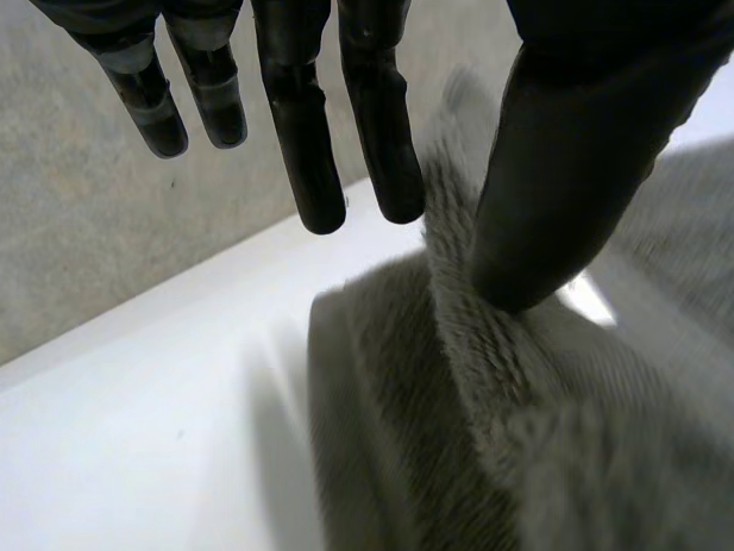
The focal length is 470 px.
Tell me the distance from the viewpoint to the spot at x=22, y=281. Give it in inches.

21.1

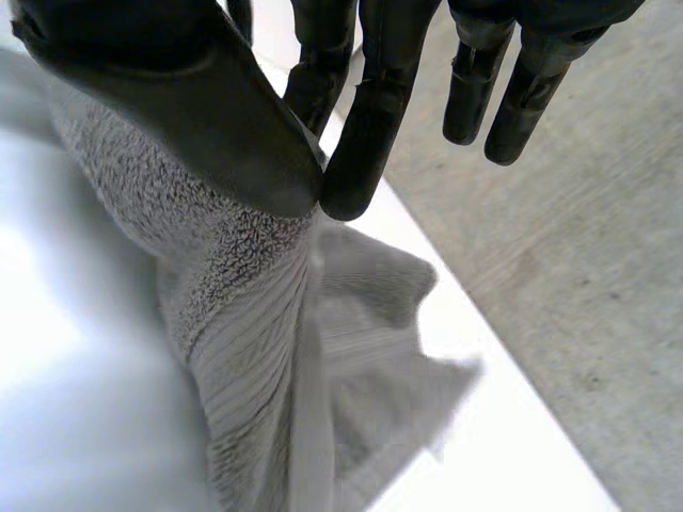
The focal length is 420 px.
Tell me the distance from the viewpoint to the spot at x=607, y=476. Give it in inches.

21.6

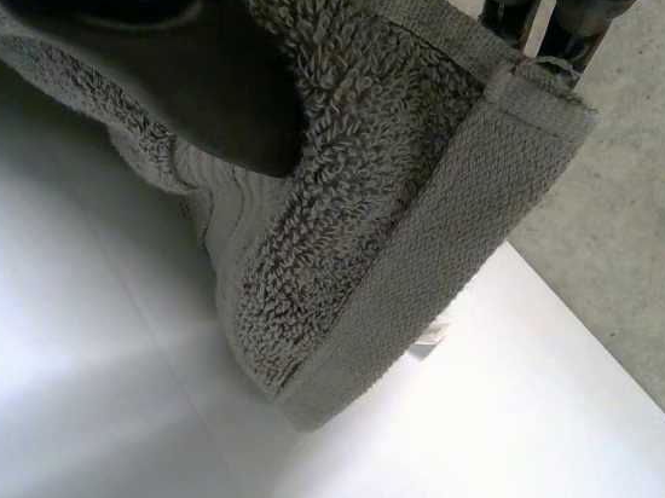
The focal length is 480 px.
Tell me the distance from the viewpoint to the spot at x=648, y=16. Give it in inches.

20.8

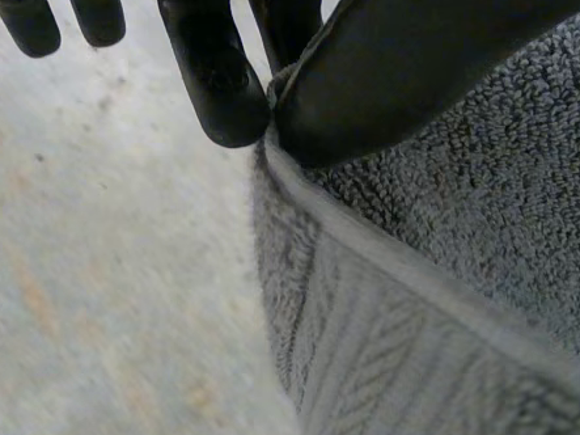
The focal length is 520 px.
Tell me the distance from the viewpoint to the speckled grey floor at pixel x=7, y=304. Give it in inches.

21.3

